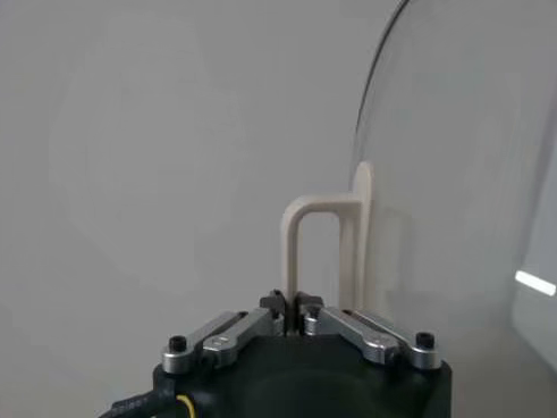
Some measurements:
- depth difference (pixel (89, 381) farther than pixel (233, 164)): 11.7 cm
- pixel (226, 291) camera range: 57.3 cm
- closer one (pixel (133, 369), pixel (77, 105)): pixel (77, 105)
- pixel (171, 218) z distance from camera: 54.9 cm
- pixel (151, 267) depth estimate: 57.2 cm
